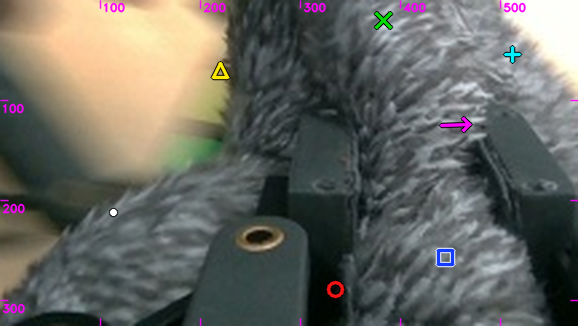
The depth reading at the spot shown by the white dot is 0.085 metres.
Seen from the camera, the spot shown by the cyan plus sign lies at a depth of 0.106 metres.
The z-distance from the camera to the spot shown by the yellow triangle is 0.301 metres.
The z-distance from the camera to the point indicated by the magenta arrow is 0.086 metres.
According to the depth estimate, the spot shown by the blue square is 0.072 metres from the camera.
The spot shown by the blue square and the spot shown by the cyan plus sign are 0.052 metres apart.
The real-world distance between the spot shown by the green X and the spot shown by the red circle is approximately 0.043 metres.
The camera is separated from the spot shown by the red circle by 0.077 metres.
